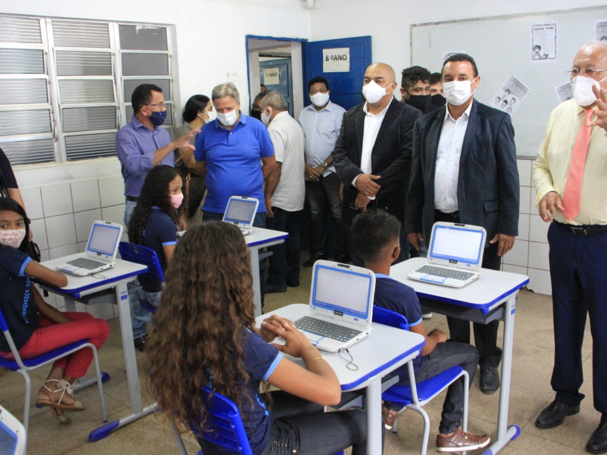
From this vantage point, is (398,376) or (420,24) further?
(420,24)

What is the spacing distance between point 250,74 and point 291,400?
4.17 metres

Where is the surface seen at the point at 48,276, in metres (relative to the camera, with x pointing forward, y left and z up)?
(2.72, 1.14, -0.22)

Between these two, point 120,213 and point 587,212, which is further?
point 120,213

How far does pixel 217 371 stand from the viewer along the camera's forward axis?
1562mm

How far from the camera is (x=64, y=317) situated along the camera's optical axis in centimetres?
309

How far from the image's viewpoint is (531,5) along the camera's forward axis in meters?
4.25

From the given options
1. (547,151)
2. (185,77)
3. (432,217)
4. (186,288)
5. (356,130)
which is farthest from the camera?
(185,77)

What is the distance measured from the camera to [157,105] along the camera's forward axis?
4009mm

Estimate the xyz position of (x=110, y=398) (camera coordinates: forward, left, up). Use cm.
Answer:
(330, 106, -94)

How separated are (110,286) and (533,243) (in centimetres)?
317

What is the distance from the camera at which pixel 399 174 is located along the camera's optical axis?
3.60m

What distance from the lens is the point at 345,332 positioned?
2009 mm

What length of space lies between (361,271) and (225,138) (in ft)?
7.87

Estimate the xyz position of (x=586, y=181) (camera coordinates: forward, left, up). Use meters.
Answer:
(2.37, -1.15, 0.19)

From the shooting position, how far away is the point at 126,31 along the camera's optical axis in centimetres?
443

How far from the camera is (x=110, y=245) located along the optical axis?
125 inches

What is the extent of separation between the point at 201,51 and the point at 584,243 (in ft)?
11.5

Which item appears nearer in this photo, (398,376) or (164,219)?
(398,376)

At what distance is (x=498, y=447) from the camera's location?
2.54 metres

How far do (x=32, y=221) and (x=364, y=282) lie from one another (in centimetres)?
280

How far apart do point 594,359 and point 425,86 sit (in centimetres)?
261

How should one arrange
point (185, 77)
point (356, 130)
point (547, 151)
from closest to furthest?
1. point (547, 151)
2. point (356, 130)
3. point (185, 77)
